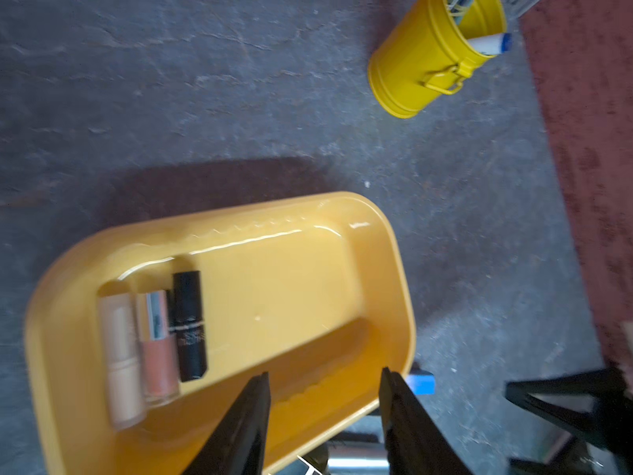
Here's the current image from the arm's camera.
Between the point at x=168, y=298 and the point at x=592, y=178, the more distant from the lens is the point at x=592, y=178.
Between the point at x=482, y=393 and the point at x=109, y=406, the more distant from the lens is the point at x=482, y=393.
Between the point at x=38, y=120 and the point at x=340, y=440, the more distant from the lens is the point at x=340, y=440.
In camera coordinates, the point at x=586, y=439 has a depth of 21.4cm.
